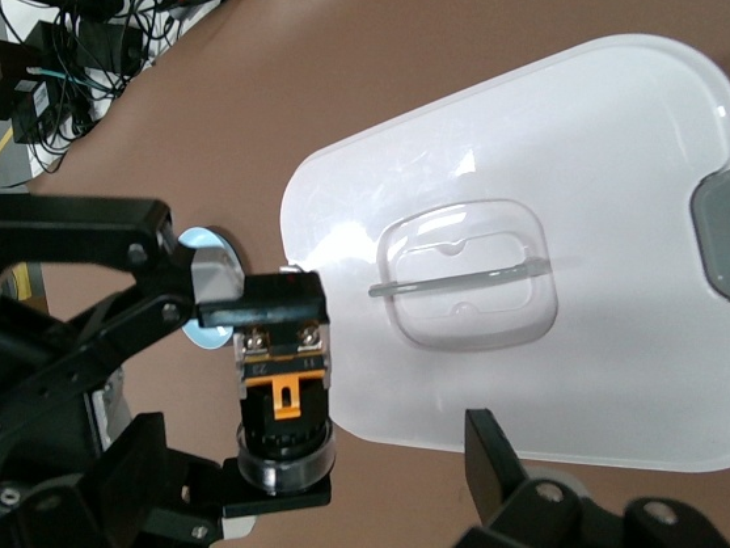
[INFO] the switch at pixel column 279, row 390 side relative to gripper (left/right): Left.
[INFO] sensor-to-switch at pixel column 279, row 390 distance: 16.2cm.
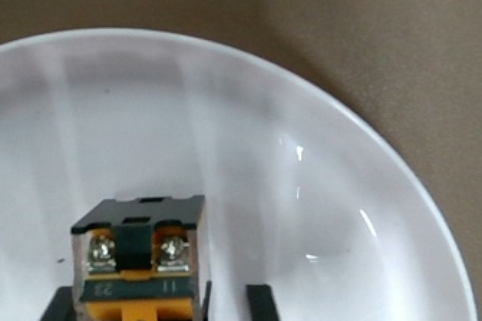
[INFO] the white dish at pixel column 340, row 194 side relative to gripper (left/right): Right.
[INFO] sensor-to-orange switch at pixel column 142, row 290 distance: 12.1cm.
